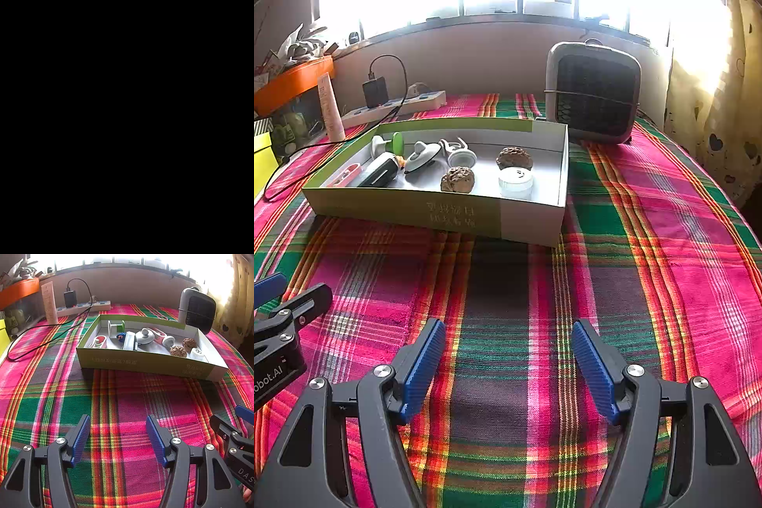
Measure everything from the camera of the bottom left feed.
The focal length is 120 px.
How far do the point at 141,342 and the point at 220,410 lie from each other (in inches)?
6.95

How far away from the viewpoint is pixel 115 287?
443 mm

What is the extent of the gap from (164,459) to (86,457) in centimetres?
7.5

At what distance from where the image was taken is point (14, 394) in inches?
5.09

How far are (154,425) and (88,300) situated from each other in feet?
1.978

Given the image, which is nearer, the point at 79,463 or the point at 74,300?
the point at 79,463

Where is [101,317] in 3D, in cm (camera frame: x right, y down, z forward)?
(-5.5, -14.6, 24.4)

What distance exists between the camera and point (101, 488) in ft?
0.244

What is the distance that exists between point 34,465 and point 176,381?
185mm

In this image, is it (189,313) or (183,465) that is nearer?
(183,465)

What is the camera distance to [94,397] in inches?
5.53

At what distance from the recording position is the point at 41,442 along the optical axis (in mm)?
95

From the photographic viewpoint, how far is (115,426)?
119 mm

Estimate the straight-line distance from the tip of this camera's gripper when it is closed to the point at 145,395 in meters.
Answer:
0.045

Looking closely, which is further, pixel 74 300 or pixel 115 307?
pixel 115 307

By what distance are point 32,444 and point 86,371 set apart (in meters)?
0.124

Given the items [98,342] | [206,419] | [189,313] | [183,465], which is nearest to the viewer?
[183,465]

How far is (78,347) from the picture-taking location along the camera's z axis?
0.494 feet

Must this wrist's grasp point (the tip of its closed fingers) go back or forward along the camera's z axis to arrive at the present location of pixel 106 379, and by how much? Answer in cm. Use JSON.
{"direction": "forward", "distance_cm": 3.2}

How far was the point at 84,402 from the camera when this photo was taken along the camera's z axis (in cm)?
13.5

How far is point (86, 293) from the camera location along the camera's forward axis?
0.441 meters

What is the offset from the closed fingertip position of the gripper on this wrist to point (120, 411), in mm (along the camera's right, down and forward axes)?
(3, -6, 2)

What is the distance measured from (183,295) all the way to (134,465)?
380mm

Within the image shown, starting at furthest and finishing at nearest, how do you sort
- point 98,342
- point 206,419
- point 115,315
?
point 115,315, point 98,342, point 206,419

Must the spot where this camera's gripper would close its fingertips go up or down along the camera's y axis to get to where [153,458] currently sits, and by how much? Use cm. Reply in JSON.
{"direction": "down", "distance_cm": 3.4}

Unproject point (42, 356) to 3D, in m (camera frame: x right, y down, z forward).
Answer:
(-0.165, -0.050, 0.191)

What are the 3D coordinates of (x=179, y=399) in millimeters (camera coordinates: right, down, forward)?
(69, 24, 147)
